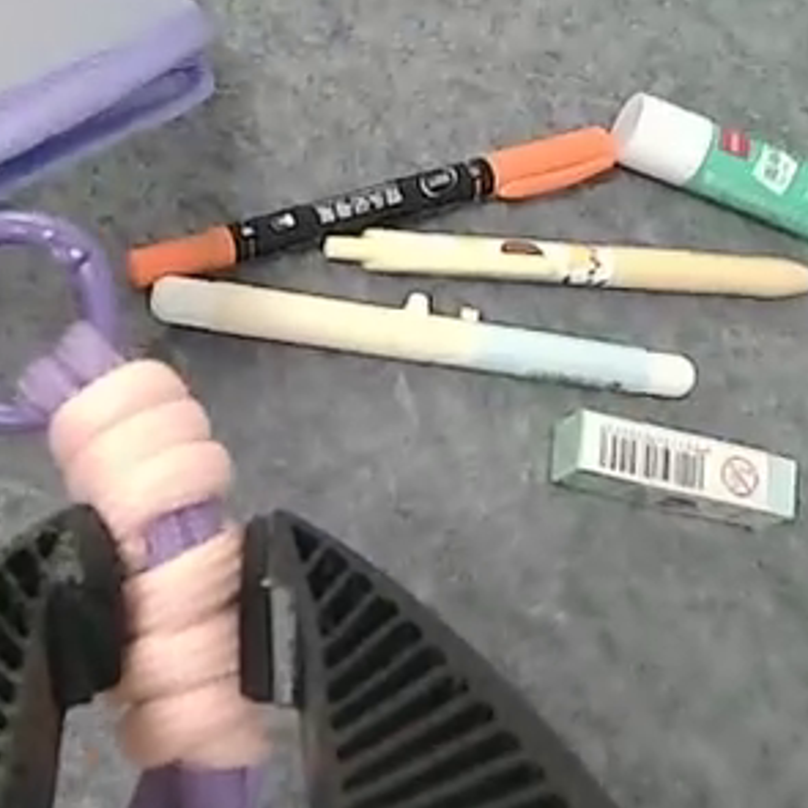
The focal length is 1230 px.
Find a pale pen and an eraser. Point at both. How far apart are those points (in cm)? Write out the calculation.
Pale pen: pixel (431, 335), depth ≈ 30.5 cm
Eraser: pixel (672, 466), depth ≈ 30.2 cm
Difference across the image ≈ 6.7 cm
Depth difference = 30.5 - 30.2 = 0.3 cm
Straight-line distance = √(difference across the image² + depth difference²) = √(6.7² + 0.3²) = 6.7 cm
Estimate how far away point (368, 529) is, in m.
0.291
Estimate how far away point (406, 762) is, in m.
0.096
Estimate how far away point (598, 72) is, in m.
0.360
